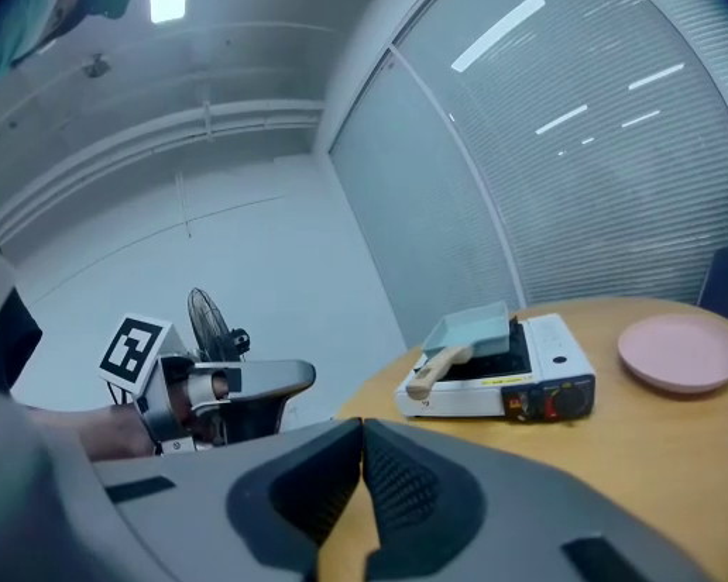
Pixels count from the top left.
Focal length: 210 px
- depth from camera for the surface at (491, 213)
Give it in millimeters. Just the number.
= 920
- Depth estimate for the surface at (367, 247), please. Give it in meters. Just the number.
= 1.928
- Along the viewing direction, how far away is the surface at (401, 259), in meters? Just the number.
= 1.592
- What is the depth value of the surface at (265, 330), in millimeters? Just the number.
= 1543
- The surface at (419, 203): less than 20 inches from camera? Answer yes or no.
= no
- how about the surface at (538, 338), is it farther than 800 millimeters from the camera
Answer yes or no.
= no
